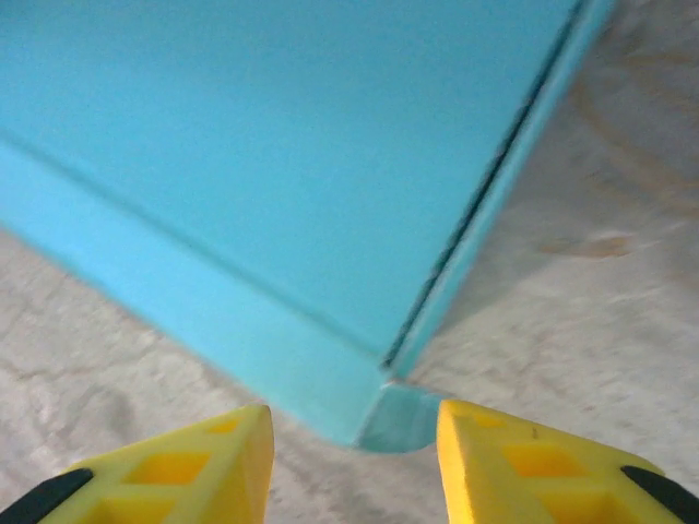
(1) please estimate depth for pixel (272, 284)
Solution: 13.6 centimetres
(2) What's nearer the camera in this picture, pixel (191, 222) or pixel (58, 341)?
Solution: pixel (191, 222)
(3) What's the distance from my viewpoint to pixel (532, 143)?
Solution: 12.3 centimetres
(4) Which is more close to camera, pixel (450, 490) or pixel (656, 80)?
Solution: pixel (450, 490)
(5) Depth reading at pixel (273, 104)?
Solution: 13.7 centimetres
